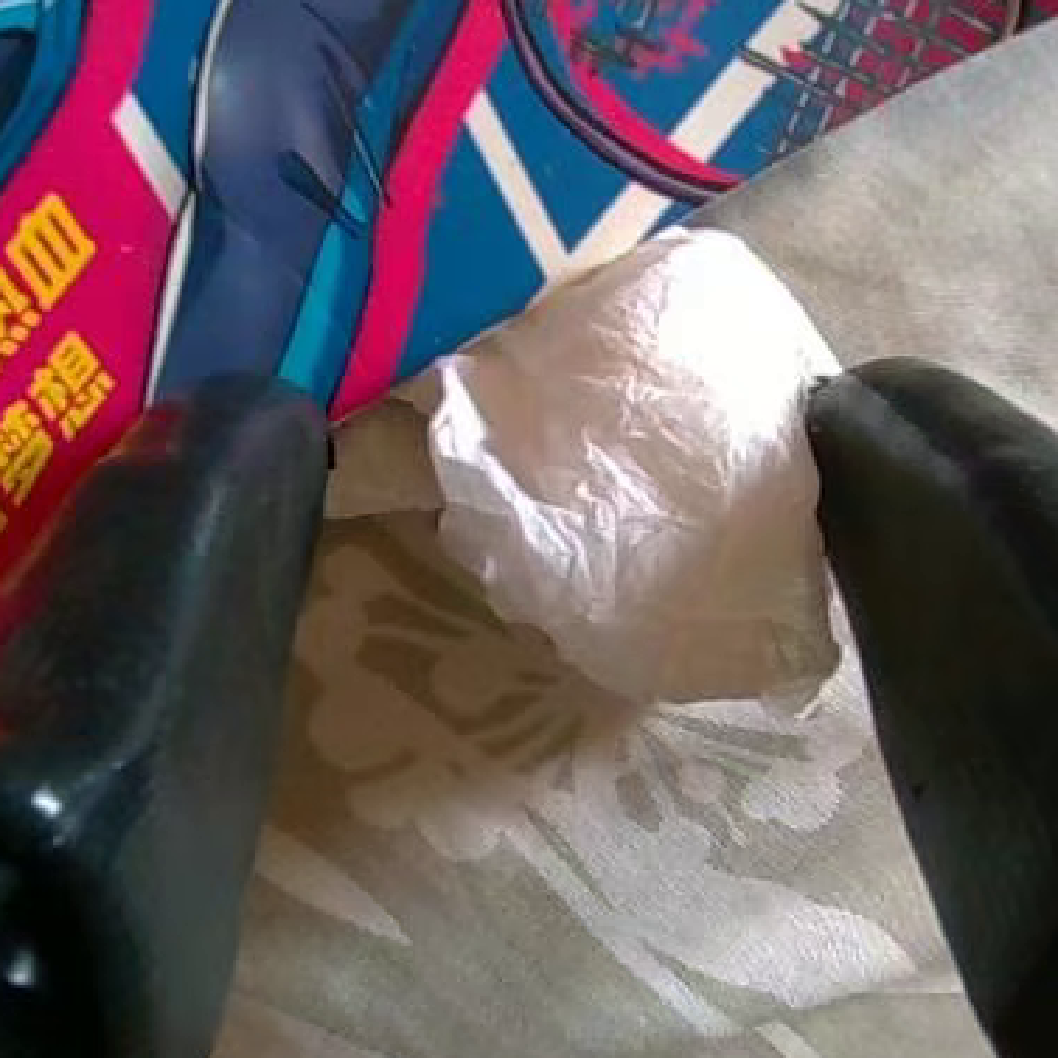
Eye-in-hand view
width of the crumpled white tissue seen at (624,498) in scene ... 0.033 metres
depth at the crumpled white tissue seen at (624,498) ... 0.096 metres
